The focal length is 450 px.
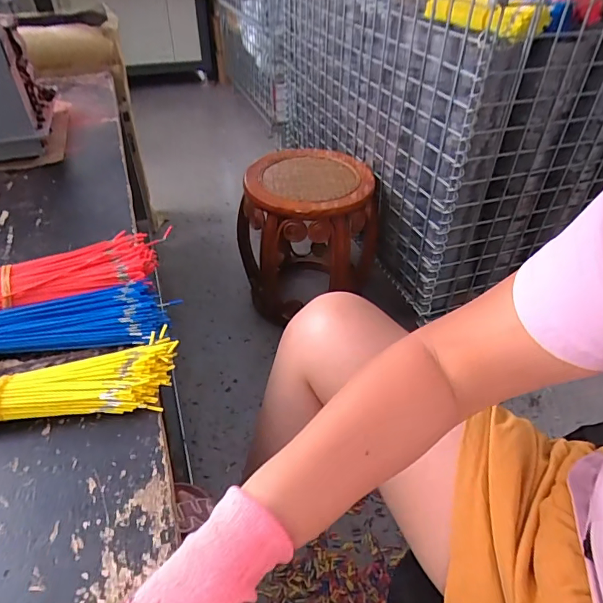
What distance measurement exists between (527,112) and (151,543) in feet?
2.87

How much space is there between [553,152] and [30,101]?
3.112 ft

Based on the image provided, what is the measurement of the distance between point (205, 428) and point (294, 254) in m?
0.60

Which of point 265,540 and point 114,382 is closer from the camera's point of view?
point 265,540

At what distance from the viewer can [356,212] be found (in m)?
1.02

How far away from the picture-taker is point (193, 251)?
1460 millimetres

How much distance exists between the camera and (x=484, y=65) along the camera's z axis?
711mm

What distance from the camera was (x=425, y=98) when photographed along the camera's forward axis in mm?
864

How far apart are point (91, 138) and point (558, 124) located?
867mm

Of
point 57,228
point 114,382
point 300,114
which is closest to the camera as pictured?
point 114,382

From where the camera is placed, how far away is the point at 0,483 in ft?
1.12

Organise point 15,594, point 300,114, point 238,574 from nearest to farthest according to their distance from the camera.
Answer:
1. point 238,574
2. point 15,594
3. point 300,114

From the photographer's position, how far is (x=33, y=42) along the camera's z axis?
3.450 feet

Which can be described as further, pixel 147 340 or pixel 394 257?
pixel 394 257

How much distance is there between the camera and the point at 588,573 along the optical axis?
0.32m

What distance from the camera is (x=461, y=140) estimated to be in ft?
2.63

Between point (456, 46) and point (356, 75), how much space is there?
350 mm

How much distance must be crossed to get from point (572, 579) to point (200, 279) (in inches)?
46.16

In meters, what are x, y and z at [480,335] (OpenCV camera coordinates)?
(0.119, 0.022, 0.300)

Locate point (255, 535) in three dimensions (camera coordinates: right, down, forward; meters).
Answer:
(-0.023, 0.119, 0.229)

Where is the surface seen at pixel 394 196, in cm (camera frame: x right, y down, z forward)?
(21.8, -24.7, 106.0)

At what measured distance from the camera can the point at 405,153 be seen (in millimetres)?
970
